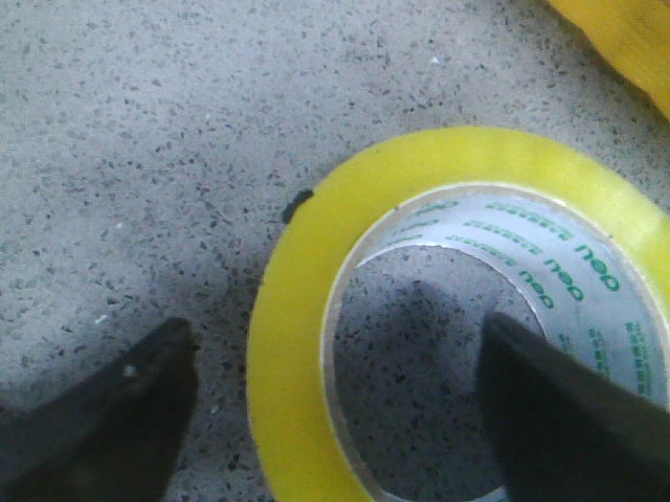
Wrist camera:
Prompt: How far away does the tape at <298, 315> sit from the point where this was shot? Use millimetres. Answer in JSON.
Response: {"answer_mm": 106}

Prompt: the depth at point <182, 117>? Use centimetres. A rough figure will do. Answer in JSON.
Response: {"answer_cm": 16}

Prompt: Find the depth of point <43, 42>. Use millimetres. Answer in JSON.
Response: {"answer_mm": 162}

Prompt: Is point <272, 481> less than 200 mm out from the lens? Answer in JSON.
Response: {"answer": true}

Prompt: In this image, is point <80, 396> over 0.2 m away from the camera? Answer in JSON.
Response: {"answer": false}

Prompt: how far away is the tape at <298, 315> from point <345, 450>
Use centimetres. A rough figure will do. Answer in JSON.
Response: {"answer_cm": 3}

